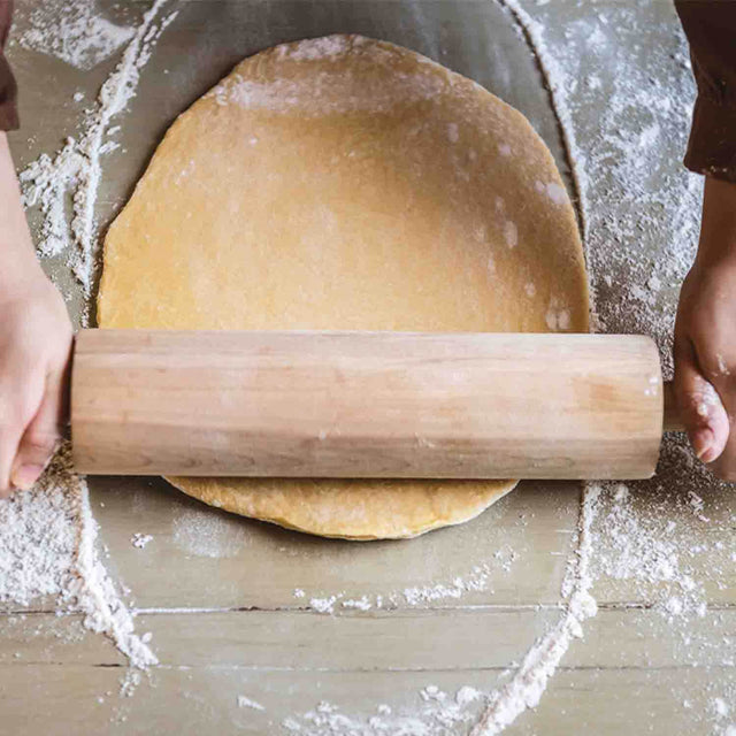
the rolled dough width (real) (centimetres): 22.0
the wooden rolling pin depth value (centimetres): 50.8
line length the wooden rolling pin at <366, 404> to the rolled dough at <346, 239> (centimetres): 11.0
